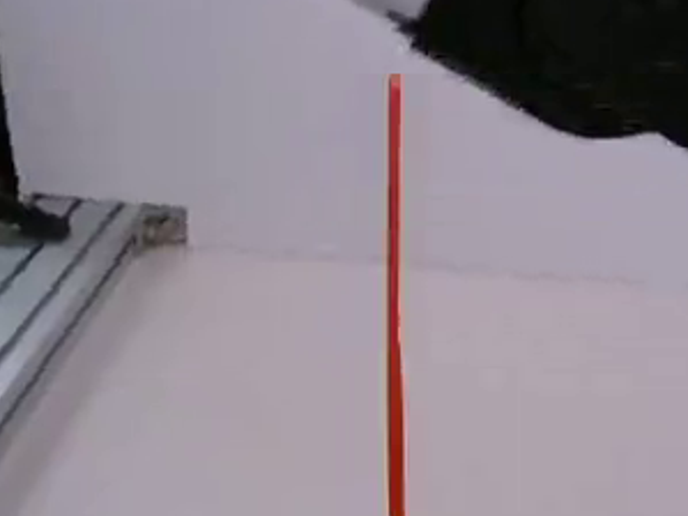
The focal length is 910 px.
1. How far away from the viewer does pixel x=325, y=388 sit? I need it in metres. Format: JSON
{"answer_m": 0.663}
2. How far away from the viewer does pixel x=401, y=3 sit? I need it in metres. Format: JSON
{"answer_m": 0.198}
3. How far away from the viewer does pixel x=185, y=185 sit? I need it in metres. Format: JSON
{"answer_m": 0.820}
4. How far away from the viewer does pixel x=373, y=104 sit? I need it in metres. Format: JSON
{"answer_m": 0.765}
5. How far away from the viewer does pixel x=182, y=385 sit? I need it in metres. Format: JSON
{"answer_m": 0.657}
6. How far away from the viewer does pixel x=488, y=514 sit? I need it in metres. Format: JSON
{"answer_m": 0.553}
